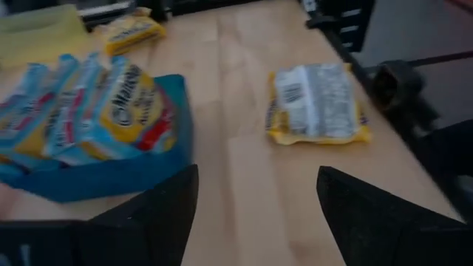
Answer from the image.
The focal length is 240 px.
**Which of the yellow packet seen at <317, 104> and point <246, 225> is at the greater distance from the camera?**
The yellow packet seen at <317, 104>, it's more distant.

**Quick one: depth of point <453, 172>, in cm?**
It's roughly 23.9 centimetres from the lens.

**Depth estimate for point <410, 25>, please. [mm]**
Roughly 1970 millimetres.

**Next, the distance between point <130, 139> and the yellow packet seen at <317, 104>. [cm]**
20.1 centimetres

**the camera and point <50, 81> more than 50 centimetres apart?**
No

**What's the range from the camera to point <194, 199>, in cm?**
The depth is 9.9 centimetres.

